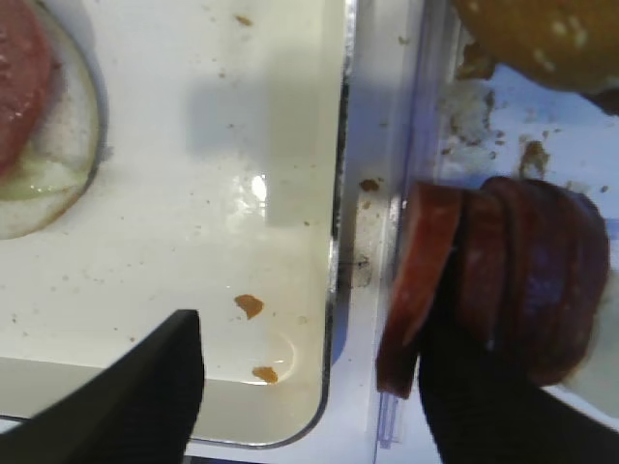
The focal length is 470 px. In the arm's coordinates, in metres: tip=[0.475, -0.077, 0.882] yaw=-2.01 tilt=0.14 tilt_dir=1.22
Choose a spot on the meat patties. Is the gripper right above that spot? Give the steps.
Meat patties: at (503, 280)
Spot straight below the gripper: (326, 274)
Gap right in the picture ≈ 0.045 m
Gap up in the picture ≈ 0.019 m
Picture right, in the arm's axes = (cos(yaw), sin(yaw)) = (cos(-2.01), sin(-2.01)) = (-0.425, -0.905)
Picture up, in the arm's axes = (-sin(yaw), cos(yaw)) = (0.905, -0.425)
Move = gap right · picture right + gap up · picture up = 0.045 · (-0.425, -0.905) + 0.019 · (0.905, -0.425) = (-0.002, -0.049) m
New position = tip + move = (0.475, -0.077) + (-0.002, -0.049) = (0.473, -0.126) m
Distance to move = √((-0.002)² + (-0.049)²) = 0.049 m
Lined up (within 0.02 m)? 0.049 ≥ 0.02, so no
